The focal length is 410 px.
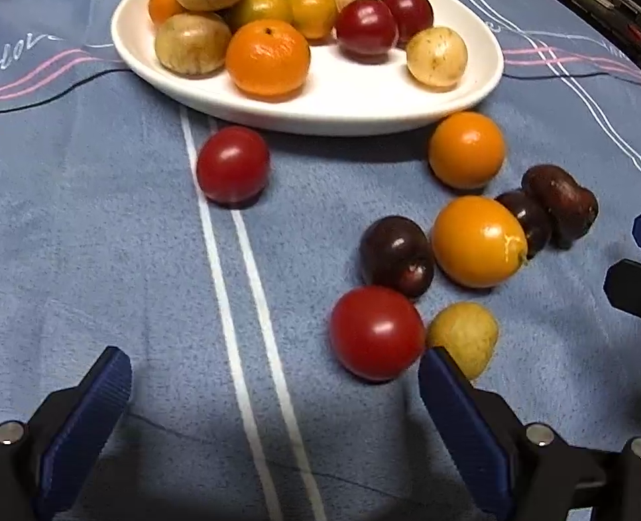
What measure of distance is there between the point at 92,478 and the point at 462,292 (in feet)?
0.496

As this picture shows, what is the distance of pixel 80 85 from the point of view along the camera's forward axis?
7.68 inches

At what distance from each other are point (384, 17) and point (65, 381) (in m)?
0.248

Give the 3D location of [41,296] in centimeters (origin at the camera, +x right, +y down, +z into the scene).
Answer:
(-10.7, 1.6, 13.1)

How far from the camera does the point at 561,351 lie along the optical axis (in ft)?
0.489

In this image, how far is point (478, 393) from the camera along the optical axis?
0.093 metres

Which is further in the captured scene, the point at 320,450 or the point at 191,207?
the point at 191,207

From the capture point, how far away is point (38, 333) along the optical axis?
0.123 m

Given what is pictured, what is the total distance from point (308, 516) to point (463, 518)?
53 millimetres

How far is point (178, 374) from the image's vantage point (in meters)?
0.127

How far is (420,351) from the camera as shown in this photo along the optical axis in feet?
0.421

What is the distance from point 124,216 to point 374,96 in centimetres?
14.9

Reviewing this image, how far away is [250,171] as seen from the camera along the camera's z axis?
157 millimetres

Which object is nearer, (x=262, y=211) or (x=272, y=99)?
(x=262, y=211)

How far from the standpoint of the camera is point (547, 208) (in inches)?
6.43

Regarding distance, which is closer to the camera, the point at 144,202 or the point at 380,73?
the point at 144,202

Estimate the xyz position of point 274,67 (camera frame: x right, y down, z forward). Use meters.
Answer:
(-0.021, -0.095, 0.184)
